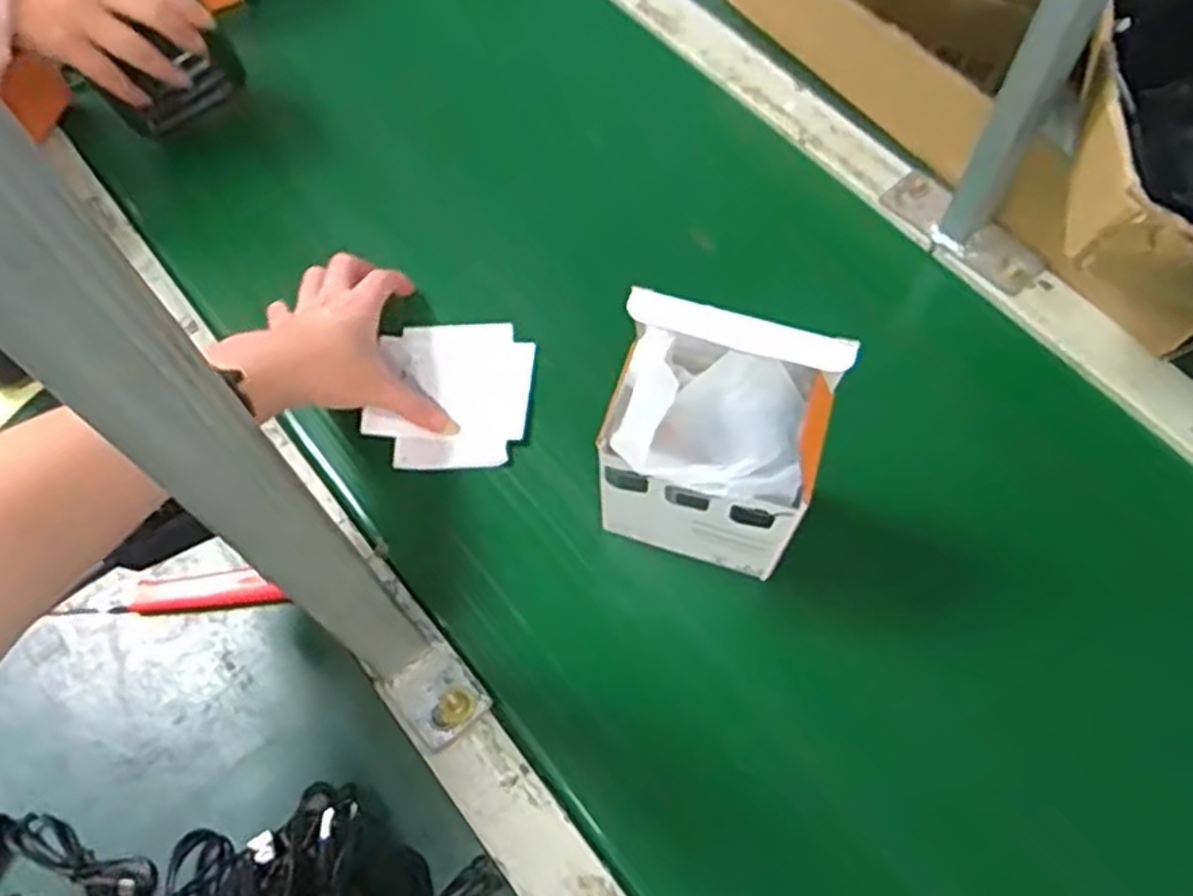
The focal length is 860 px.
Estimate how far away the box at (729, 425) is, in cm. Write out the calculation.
Edge pixels: (740, 313), (681, 555)
Actual span ≈ 12.0 cm
Span in pixels = √((740 - 681)² + (555 - 313)²) = 249 px
Distance from the camera = focal length · actual span / span in pixels = 860 · 12.0 / 249 = 41.4 cm
